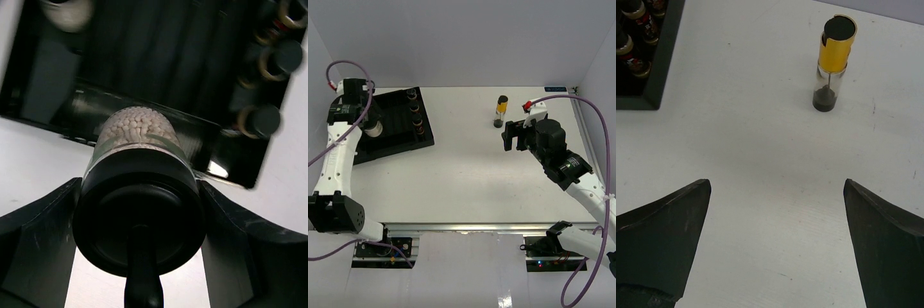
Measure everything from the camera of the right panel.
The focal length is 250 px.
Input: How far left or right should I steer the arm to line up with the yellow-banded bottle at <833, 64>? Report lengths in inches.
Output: 2.7 in to the right
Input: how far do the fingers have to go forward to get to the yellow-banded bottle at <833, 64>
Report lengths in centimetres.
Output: About 22.9 cm
